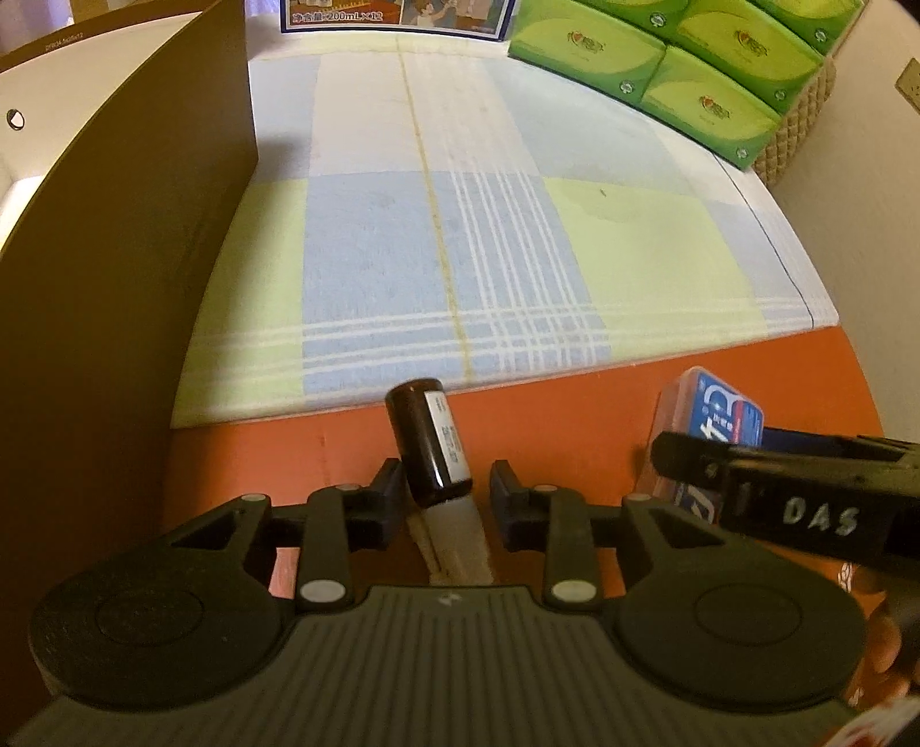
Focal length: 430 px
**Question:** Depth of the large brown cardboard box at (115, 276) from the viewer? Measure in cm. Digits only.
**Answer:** 10.3

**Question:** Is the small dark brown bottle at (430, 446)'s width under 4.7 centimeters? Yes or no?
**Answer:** Yes.

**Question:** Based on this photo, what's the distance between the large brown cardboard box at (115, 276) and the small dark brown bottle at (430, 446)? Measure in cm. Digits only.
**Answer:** 12.1

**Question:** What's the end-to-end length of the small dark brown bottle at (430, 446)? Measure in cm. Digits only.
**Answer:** 4.5

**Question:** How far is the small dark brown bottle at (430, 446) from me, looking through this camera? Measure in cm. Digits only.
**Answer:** 14.7

